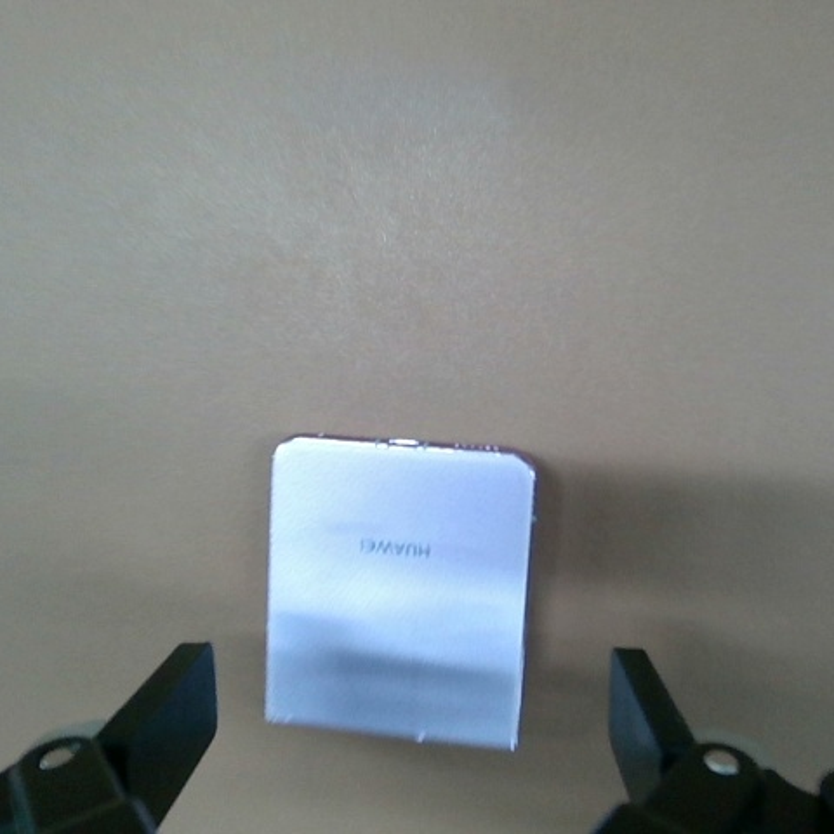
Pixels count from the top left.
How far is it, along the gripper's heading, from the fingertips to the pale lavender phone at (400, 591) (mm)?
26 mm in the pointing direction.
